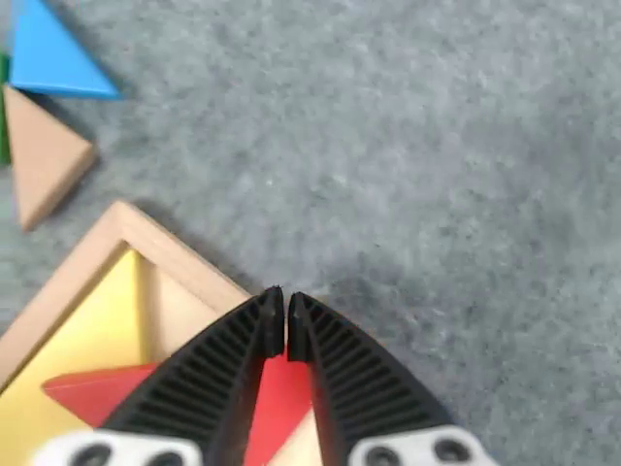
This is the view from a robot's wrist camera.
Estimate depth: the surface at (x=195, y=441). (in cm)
7.7 cm
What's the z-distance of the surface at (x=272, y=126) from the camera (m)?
0.154 m
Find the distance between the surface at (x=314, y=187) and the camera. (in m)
0.154 m
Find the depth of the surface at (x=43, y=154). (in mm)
140 mm
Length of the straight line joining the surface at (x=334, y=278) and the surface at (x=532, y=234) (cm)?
7.4 cm
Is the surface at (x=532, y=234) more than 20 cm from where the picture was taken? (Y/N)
N
